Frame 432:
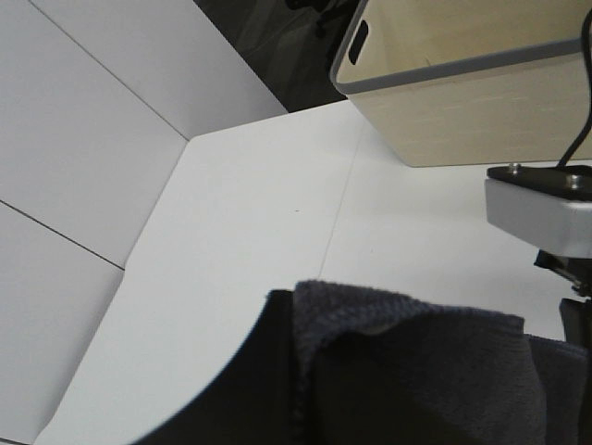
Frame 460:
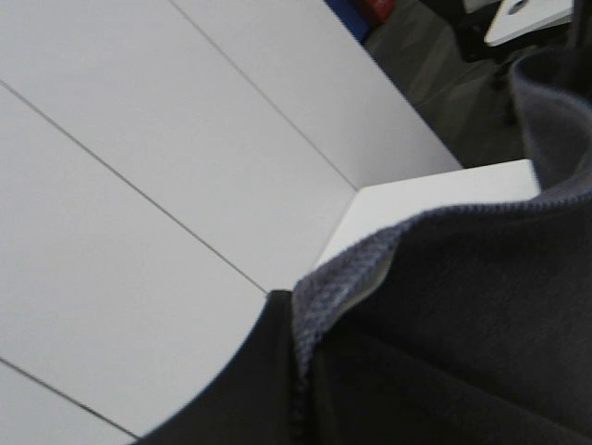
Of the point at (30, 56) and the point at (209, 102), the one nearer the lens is the point at (30, 56).
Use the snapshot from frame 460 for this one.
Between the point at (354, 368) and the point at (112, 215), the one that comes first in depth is the point at (354, 368).
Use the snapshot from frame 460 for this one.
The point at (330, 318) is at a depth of 9.2 cm.
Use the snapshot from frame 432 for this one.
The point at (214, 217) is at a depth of 104.5 cm.
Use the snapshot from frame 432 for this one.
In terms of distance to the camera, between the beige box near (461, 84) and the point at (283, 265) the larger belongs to the point at (283, 265).
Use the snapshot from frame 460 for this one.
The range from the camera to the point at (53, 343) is 83.4 cm.
